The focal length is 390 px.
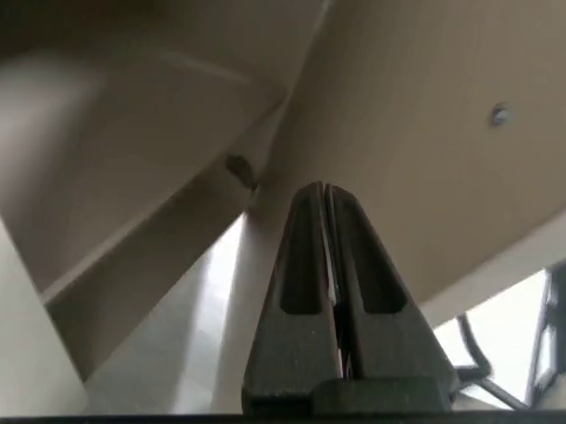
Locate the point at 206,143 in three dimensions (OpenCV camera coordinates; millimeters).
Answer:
(-82, -75, 421)

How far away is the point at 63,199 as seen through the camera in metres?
0.328

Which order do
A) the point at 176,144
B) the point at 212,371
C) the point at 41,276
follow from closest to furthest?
1. the point at 41,276
2. the point at 176,144
3. the point at 212,371

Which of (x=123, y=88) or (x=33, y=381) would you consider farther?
(x=123, y=88)

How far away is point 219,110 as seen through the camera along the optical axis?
45.7 centimetres

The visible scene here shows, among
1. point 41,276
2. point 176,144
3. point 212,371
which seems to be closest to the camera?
point 41,276

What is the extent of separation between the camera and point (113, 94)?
41.1 cm

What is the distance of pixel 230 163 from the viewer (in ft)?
2.120

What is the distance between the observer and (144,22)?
495mm

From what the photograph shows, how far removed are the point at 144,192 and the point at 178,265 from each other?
0.877 feet

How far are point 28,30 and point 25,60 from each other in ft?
0.167

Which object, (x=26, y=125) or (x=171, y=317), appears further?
(x=171, y=317)

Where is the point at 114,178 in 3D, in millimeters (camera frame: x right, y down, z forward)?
(-153, -31, 357)

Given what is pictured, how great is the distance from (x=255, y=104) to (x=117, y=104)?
16.1 cm

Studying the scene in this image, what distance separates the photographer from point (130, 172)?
0.365 metres

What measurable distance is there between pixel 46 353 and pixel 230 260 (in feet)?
1.525

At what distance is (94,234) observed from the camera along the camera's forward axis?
322mm

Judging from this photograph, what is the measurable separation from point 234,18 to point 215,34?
3.6 centimetres

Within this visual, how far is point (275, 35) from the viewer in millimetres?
487

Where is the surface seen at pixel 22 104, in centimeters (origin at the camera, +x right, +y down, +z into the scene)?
(-24.3, -10.1, 36.7)

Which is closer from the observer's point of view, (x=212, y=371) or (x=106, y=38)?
(x=106, y=38)

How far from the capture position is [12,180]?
0.322 m

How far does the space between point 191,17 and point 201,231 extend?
322mm
